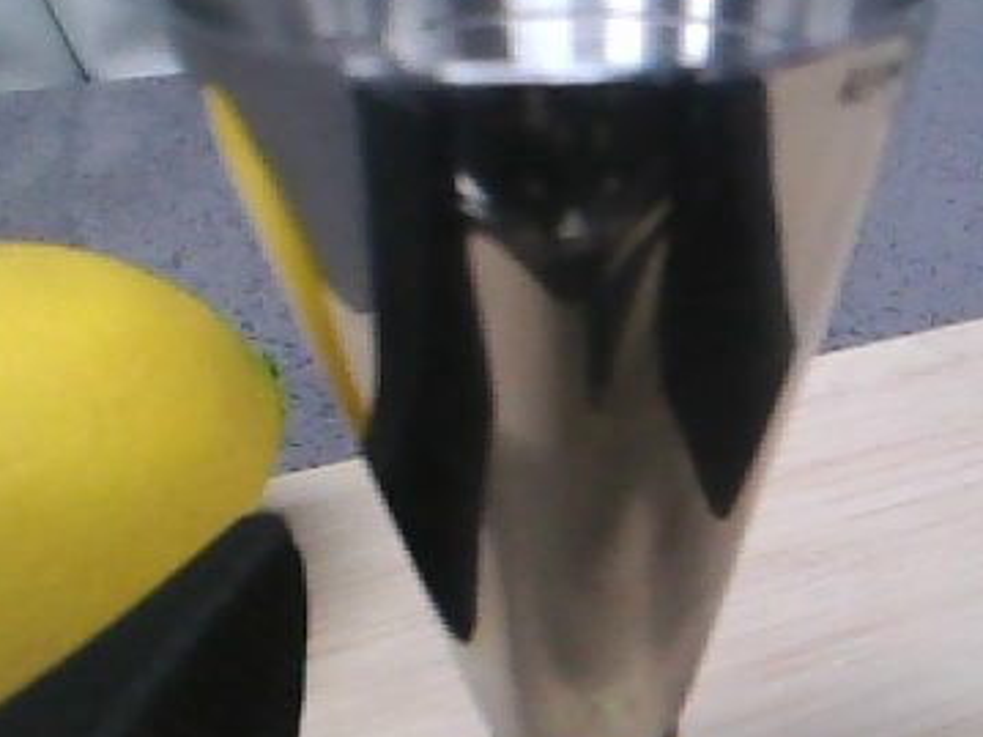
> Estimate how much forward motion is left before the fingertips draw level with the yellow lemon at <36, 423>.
Something like 1.6 in.
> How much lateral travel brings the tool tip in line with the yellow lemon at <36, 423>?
2.8 in left to line up with the yellow lemon at <36, 423>.
